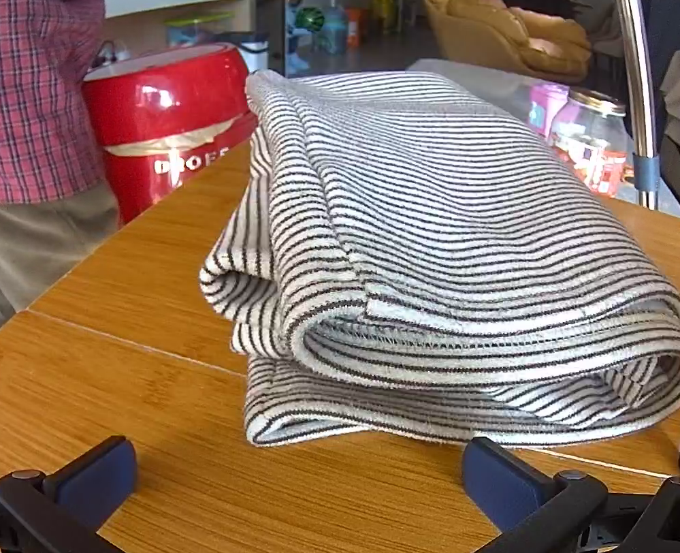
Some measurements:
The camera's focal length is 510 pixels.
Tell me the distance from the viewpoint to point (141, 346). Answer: about 0.195 meters
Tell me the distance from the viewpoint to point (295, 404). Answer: about 0.147 meters
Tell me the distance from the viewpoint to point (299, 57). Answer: about 3.289 meters
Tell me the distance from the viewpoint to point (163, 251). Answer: about 0.257 meters
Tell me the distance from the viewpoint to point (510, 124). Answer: about 0.219 meters
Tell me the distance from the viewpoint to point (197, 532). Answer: about 0.130 meters
